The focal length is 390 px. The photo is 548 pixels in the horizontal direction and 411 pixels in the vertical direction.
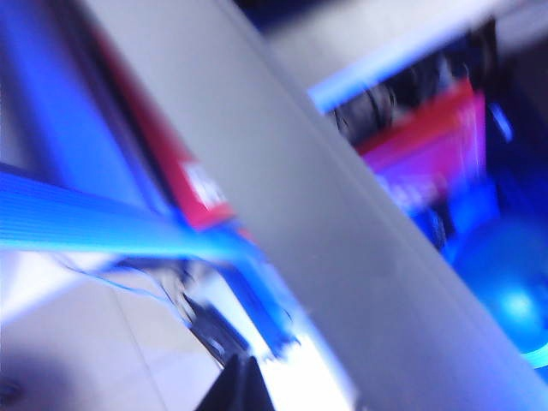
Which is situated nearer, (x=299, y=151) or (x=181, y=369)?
(x=299, y=151)

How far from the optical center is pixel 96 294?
102.0cm

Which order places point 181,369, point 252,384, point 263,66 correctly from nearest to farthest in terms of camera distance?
point 252,384 < point 263,66 < point 181,369

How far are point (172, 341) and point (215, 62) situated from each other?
3.319 feet

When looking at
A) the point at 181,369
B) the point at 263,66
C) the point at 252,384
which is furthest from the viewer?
the point at 181,369

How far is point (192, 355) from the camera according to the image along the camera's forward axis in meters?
0.993

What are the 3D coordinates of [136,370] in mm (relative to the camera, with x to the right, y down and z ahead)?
(-375, 425, 1013)

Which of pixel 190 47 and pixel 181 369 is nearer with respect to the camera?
pixel 190 47

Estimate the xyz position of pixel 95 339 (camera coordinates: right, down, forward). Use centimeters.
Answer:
(-48.4, 34.7, 101.9)

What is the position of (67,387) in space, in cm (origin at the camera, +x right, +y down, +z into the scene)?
(-55.7, 47.2, 101.6)

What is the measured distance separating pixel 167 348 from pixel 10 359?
1.377 ft

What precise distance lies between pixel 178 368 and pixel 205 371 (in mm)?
74

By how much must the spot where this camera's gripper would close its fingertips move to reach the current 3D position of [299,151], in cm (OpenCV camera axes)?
(1.4, -5.2, 0.2)

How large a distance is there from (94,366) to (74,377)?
6.0 cm

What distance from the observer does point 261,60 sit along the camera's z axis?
10.4 cm

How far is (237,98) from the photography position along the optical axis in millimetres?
104

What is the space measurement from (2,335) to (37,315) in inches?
4.36

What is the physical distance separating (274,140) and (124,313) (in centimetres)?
104.6

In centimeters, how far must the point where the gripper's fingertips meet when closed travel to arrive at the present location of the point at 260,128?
5.8

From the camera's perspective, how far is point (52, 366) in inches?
40.05

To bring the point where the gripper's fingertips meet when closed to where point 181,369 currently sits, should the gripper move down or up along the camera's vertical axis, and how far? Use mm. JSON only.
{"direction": "down", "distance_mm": 378}

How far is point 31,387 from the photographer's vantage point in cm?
101.4

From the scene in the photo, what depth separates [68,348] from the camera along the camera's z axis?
101.9 centimetres

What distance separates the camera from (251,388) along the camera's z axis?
8.1 cm

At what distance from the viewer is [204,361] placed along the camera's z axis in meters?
0.985
